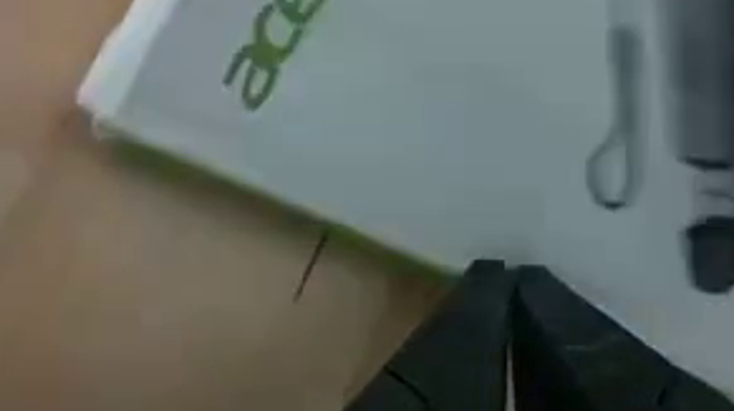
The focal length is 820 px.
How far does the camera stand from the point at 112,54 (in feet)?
0.26

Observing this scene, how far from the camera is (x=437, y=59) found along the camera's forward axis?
96 mm

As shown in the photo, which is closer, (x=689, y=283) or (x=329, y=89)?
(x=329, y=89)

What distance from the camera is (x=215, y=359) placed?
0.09 metres

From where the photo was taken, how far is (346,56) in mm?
90

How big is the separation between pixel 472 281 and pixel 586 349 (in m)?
0.02

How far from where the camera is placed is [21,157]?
0.07 metres

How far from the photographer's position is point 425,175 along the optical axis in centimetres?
9.6

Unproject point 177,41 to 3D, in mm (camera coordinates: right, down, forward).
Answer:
(-19, -16, 82)

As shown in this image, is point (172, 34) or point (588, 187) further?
point (588, 187)

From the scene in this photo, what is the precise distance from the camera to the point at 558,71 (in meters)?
0.10

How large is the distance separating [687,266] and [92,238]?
0.08 m

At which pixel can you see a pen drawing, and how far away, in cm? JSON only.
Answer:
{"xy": [626, 3], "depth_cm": 10.8}

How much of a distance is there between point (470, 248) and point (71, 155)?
0.05 m

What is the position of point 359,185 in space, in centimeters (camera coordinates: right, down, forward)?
(-0.1, -0.2, 9.2)

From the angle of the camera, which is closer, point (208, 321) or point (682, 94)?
point (208, 321)

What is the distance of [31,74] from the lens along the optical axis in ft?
0.25
